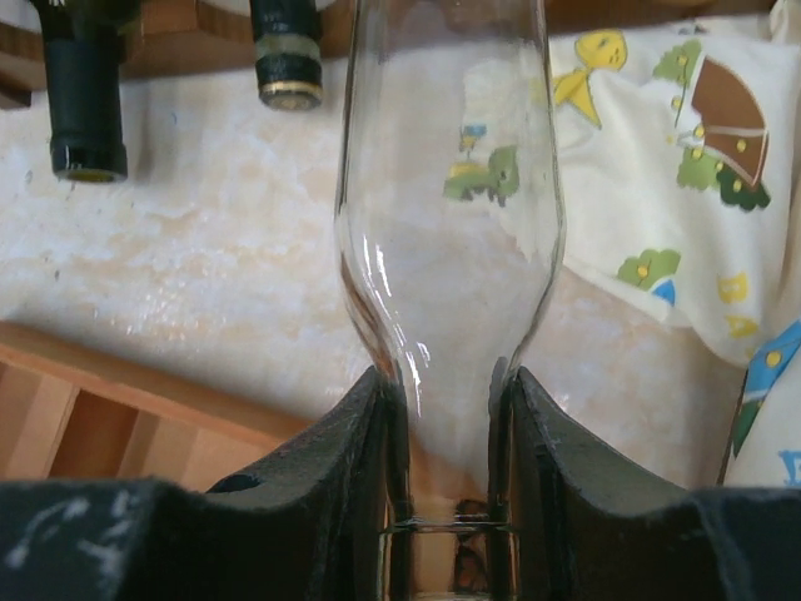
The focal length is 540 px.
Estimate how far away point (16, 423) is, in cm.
26.4
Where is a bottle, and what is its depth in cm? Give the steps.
Pixel: (278, 59)
Edge pixels: (255, 56), (319, 54)
Span in the image = √((319 - 255)² + (56 - 54)²) = 64 px
Actual span ≈ 2.7 cm
Depth = focal length × actual span / span in the image = 540 × 2.7 / 64 = 22.8 cm
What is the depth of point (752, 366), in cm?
18.8
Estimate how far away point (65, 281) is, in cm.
27.4
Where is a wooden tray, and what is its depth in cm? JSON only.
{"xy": [104, 397], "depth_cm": 23.4}
